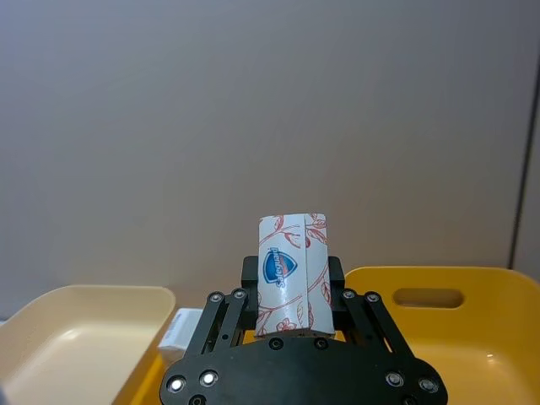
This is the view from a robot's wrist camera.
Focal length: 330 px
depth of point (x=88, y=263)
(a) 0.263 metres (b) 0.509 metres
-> (b)
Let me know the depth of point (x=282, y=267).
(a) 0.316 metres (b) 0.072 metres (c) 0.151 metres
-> (c)
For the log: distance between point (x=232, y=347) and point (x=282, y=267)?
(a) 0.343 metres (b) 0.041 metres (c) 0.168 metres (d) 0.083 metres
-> (b)
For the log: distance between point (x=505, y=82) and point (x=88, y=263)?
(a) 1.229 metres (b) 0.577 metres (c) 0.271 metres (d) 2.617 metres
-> (b)
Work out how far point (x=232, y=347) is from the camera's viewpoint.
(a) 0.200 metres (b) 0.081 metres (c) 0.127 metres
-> (c)
